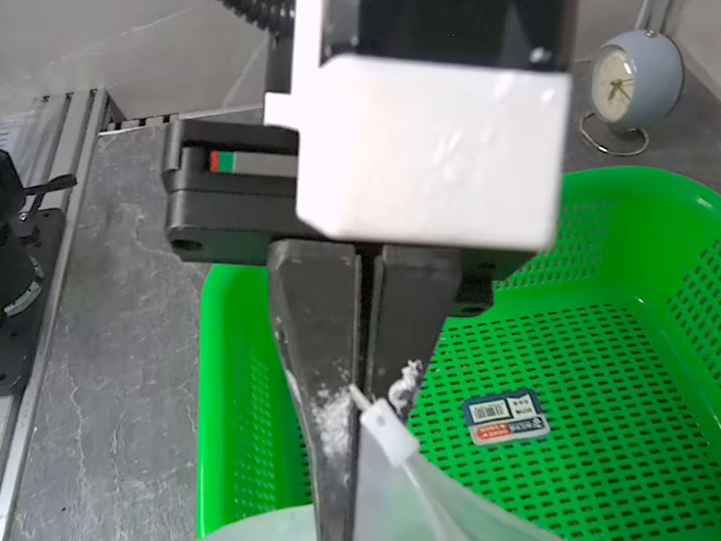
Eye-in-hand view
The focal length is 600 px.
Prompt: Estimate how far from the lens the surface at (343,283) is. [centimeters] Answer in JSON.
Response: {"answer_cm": 13.9}

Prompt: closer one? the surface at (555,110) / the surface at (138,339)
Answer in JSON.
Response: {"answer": "surface at (555,110)"}

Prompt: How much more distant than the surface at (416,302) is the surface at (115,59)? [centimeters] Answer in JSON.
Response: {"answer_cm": 59.0}

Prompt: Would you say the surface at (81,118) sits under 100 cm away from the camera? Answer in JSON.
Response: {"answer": true}

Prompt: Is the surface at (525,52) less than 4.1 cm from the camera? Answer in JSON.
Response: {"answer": false}

